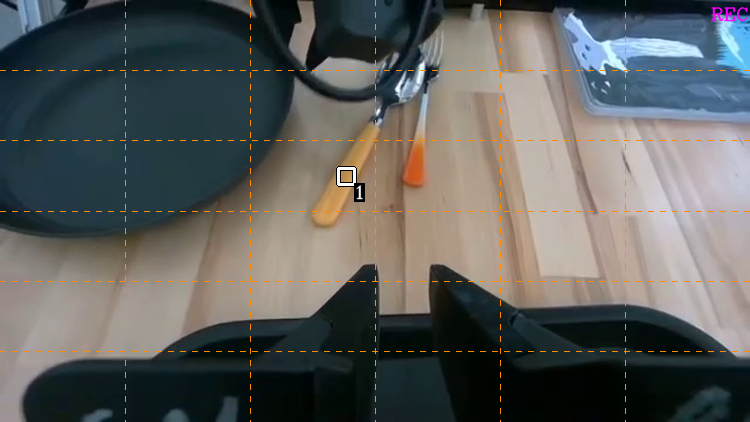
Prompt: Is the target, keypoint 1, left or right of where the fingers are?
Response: left

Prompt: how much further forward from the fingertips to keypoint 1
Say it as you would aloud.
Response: one hundred eighty-five millimetres

